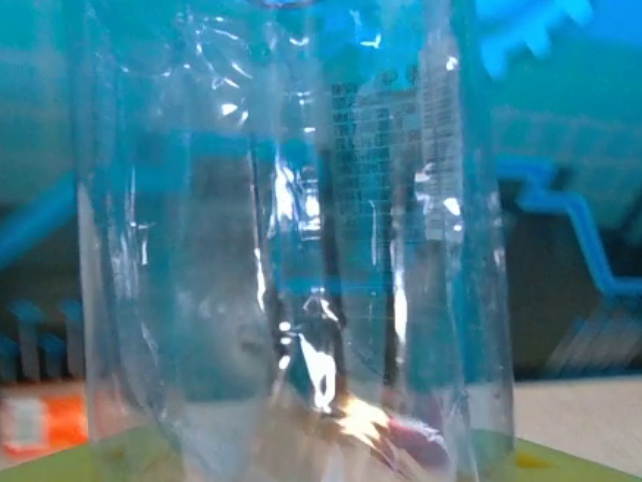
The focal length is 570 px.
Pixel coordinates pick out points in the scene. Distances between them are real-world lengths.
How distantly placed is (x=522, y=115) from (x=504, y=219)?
10.8 centimetres

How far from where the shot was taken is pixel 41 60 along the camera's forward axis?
0.34 meters

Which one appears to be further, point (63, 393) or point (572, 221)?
point (572, 221)

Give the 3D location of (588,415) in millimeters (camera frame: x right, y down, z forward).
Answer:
(321, 209, 685)

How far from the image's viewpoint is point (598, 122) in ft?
1.62

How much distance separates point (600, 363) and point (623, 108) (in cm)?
38.9

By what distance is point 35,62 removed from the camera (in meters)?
0.34

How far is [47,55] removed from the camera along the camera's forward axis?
1.127 feet

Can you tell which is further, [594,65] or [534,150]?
[534,150]

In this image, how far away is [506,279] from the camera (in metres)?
0.58

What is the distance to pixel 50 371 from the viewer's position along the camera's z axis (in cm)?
49.8

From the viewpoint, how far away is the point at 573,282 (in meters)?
0.62

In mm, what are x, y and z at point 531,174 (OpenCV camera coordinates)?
(186, -59, 508)

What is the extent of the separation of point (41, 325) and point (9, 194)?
0.420 ft

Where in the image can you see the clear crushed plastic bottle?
[282,263]

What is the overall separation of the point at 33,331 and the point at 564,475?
18.89 inches

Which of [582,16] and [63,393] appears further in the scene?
[63,393]

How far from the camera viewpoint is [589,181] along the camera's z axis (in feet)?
1.75
